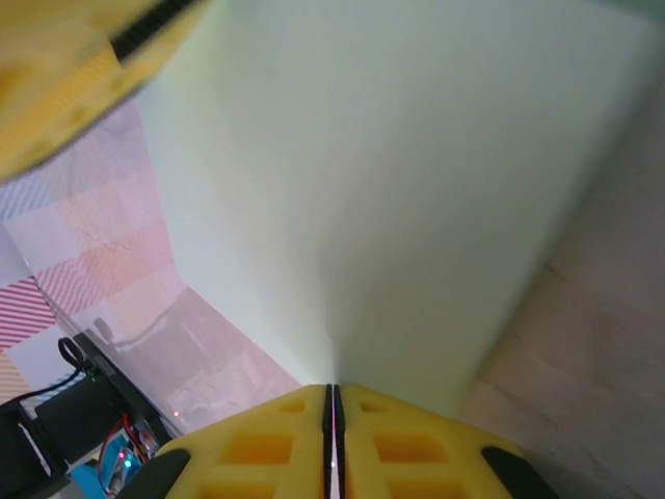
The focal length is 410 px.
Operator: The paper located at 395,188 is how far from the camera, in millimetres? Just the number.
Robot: 57
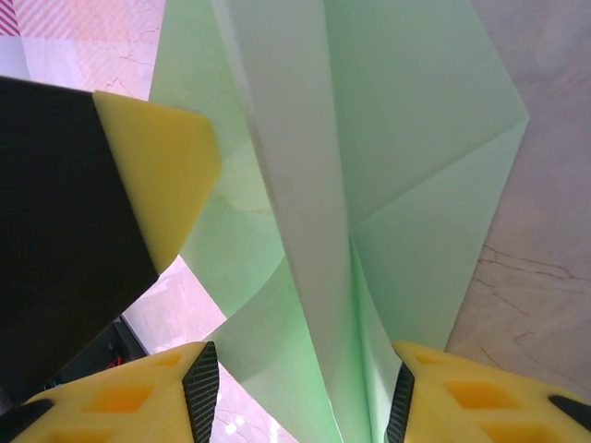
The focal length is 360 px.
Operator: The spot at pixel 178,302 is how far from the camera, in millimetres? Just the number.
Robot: 239
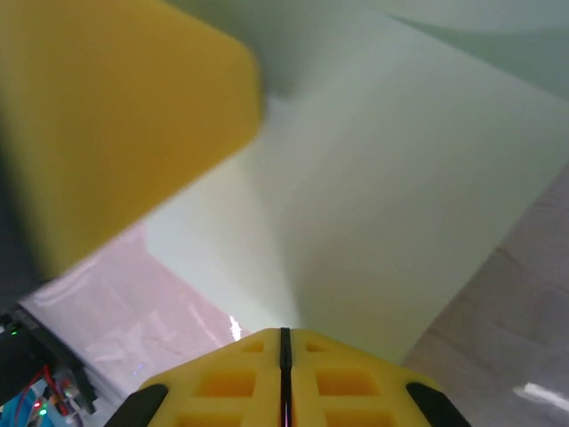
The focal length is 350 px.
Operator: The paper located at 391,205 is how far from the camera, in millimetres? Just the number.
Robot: 66
